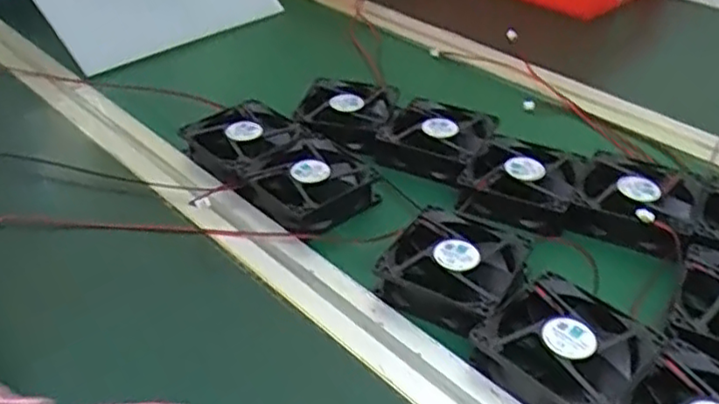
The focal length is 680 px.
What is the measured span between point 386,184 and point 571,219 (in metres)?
0.137

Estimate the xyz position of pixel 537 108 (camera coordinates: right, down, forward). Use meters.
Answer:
(0.162, -0.085, 0.618)

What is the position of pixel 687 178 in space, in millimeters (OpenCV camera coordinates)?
(241, -17, 497)

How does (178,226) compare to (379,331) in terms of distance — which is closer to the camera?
(379,331)

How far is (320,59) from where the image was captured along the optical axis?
914 mm

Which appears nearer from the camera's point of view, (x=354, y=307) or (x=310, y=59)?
(x=354, y=307)

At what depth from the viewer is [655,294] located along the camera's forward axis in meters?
0.420

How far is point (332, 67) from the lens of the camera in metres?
0.940

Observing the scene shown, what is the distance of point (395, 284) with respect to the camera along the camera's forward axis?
1.386 feet

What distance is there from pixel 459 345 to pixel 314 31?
576 millimetres

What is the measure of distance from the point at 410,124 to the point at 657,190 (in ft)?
0.647

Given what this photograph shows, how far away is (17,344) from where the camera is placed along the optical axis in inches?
19.76

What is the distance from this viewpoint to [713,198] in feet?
1.572

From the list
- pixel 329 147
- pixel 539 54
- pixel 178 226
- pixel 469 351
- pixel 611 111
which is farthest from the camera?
pixel 539 54

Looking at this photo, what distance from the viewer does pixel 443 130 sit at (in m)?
0.555

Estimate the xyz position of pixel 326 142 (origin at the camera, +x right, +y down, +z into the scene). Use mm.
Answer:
(-26, -48, 545)

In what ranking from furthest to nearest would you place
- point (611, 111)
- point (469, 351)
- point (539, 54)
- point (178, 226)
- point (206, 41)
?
point (539, 54) → point (206, 41) → point (611, 111) → point (178, 226) → point (469, 351)

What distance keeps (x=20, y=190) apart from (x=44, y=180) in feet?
0.079

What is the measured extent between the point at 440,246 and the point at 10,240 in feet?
1.008

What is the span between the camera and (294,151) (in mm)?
533

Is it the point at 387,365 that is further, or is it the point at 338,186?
the point at 338,186

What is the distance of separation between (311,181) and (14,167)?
25.4cm

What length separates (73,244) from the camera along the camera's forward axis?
484mm
